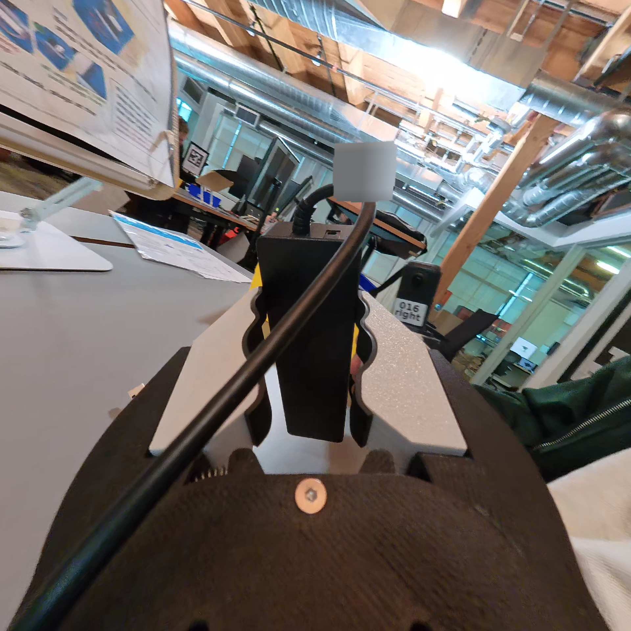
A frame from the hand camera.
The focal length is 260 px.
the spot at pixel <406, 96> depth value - 3.93 m
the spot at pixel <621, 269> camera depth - 2.37 m
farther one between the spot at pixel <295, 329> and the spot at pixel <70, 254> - the spot at pixel <70, 254>
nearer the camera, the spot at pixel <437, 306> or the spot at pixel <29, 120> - the spot at pixel <29, 120>
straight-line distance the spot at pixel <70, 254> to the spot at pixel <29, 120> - 0.18 m
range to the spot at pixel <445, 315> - 4.70 m
